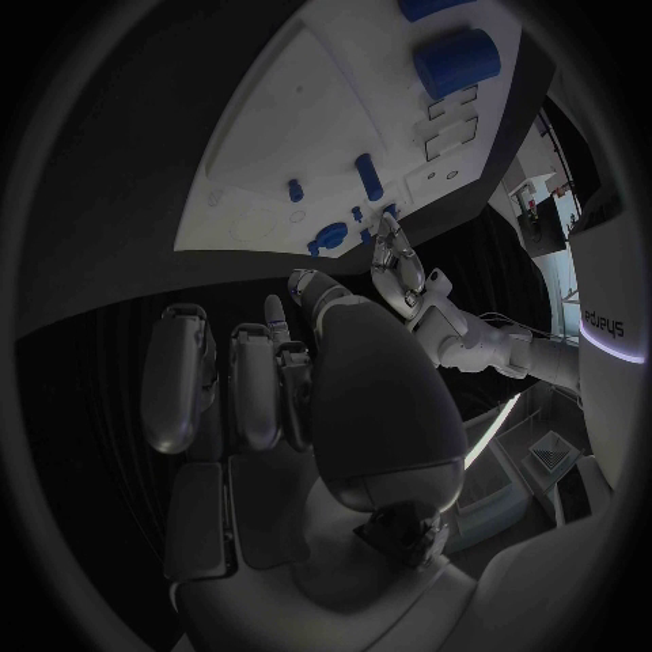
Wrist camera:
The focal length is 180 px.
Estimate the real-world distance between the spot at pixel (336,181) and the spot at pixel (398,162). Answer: 9.5 centimetres
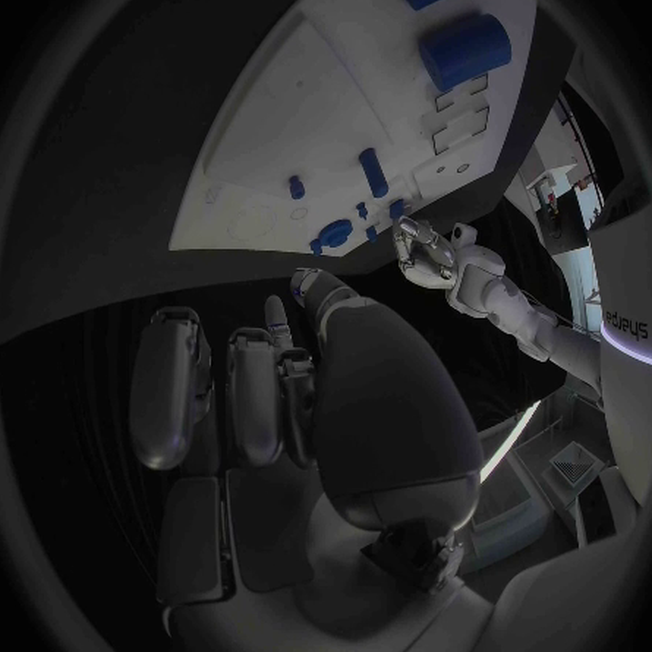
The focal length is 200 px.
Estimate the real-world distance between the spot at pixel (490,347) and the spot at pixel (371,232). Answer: 110.2 centimetres
